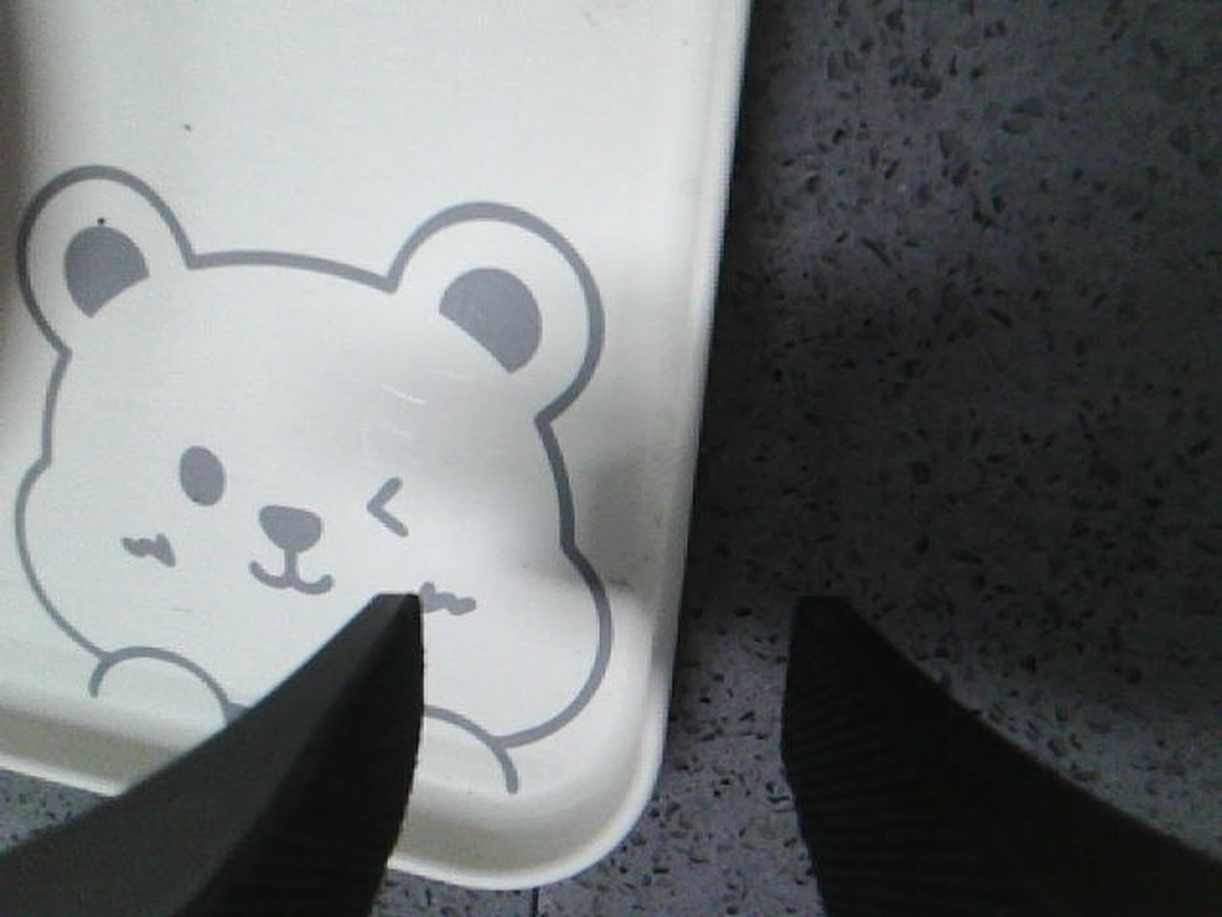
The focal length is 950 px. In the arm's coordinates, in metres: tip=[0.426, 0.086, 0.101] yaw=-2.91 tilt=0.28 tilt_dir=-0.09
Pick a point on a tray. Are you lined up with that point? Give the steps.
Tray: pixel (358, 281)
Spot straight below the gripper: (654, 580)
Offset right in the picture ≈ -0.053 m
Offset up in the picture ≈ 0.042 m
Picture right, in the arm's axes = (cos(yaw), sin(yaw)) = (cos(-2.91), sin(-2.91)) = (-0.973, -0.230)
Picture up, in the arm's axes = (-sin(yaw), cos(yaw)) = (0.230, -0.973)
Move = offset right × picture right + offset up × picture up = -0.053 × (-0.973, -0.230) + 0.042 × (0.230, -0.973) = (0.061, -0.029) m
Goal = tip + move = (0.426, 0.086) + (0.061, -0.029) = (0.487, 0.057) m
Distance to move = √(0.061² + (-0.029)²) = 0.068 m
Lined up (within 0.02 m)? 0.068 ≥ 0.02, so no
